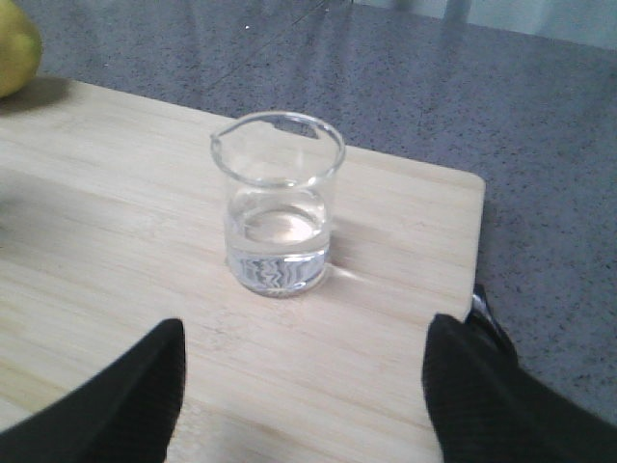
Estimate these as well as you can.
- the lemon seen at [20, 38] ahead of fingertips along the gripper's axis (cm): 19.8
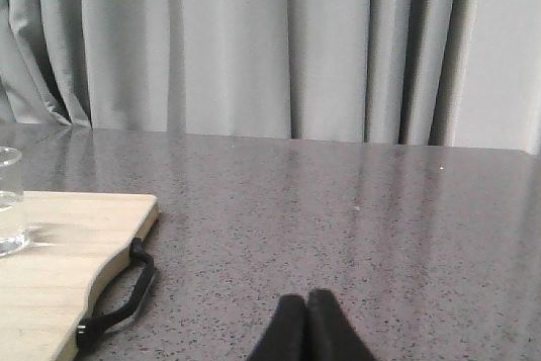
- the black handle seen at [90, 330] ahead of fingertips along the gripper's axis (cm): 12.2
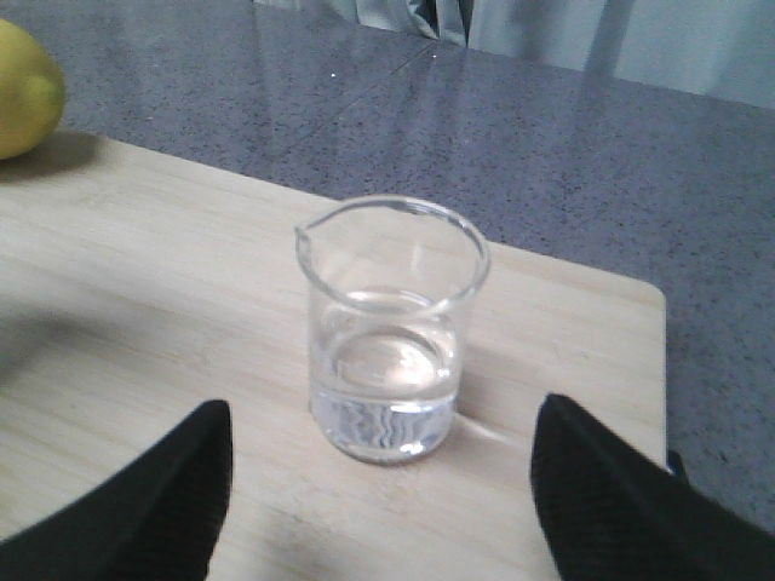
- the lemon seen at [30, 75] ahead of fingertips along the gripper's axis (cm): 17.2
